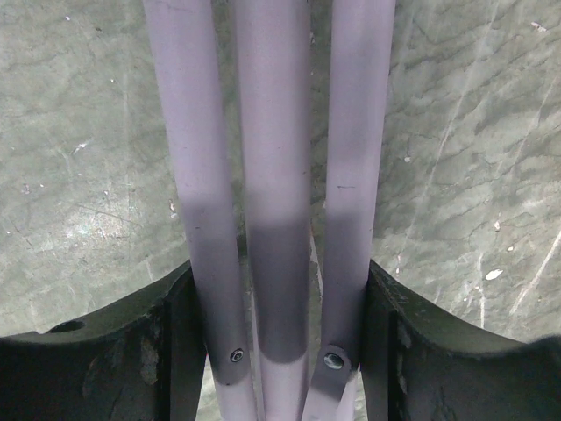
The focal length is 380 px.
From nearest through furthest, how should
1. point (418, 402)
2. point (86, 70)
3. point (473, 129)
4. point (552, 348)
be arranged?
1. point (552, 348)
2. point (418, 402)
3. point (86, 70)
4. point (473, 129)

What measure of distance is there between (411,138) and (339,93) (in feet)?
0.23

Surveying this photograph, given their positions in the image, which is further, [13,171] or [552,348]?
[13,171]

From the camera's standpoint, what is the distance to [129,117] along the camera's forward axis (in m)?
0.13

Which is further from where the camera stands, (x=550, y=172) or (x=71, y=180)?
(x=550, y=172)

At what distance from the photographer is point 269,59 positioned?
0.08 meters

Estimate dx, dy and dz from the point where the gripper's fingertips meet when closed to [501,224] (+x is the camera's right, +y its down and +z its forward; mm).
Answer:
(98, -12, 17)

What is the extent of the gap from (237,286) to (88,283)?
0.08 metres

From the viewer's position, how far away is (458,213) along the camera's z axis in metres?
0.16

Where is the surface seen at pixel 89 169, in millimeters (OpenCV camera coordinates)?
(-66, -14, 134)

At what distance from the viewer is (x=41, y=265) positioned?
0.487 feet

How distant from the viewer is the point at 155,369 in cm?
8.4

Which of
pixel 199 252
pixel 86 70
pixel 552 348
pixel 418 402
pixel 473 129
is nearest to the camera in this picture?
pixel 552 348

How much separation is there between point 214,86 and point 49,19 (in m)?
0.07

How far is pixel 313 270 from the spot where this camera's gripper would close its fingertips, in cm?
2.3

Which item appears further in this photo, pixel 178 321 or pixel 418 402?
pixel 178 321

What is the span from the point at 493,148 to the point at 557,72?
0.04 m

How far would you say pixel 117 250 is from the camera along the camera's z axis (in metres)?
0.15

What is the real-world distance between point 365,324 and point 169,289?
0.189ft

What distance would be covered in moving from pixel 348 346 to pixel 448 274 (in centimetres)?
9.2

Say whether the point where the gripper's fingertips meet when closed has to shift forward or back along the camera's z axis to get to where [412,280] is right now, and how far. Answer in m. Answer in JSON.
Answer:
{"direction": "forward", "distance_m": 0.025}

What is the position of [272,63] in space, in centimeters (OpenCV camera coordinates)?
(-0.2, -3.2, 8.2)

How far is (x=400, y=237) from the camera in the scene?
6.41 inches

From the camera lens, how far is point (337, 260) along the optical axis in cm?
9.9

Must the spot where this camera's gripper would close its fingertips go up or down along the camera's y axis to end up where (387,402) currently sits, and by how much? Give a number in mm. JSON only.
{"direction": "down", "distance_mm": 27}

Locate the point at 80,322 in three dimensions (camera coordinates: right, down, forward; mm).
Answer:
(-41, 23, 80)

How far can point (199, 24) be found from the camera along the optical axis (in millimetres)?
74
